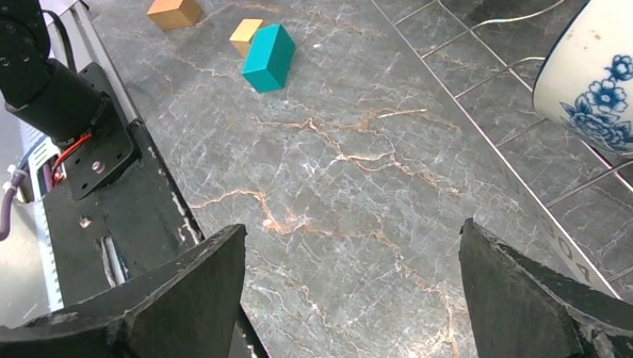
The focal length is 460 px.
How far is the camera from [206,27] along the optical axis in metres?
0.49

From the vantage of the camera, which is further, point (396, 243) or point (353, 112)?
point (353, 112)

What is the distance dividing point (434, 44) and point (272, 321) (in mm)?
217

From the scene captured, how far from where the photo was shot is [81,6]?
0.68m

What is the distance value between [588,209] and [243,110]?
0.27 meters

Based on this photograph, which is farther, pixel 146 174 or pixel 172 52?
pixel 172 52

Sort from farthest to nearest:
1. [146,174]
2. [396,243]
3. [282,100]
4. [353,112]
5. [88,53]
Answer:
[88,53], [146,174], [282,100], [353,112], [396,243]

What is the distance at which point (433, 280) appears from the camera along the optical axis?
23.9cm

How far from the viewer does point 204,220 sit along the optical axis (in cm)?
34.3

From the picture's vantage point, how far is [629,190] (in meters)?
0.21

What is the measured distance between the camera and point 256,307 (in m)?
0.28

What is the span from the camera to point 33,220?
0.45 m

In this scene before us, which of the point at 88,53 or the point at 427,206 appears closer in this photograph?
the point at 427,206

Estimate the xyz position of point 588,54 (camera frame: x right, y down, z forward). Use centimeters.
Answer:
(8.1, -3.7, 13.1)

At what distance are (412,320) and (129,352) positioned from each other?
18.2cm

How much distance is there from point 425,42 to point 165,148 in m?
0.24

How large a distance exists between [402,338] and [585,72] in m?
0.15

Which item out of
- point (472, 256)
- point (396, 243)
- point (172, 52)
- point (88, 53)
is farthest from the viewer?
point (88, 53)

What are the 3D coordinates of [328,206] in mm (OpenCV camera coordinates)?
(8, 17, 295)

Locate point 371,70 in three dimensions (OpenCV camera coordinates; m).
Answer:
(0.041, -0.080, 0.340)

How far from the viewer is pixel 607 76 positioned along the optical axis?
12.9 centimetres

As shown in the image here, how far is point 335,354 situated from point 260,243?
0.09m

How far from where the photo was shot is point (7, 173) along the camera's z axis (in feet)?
1.69
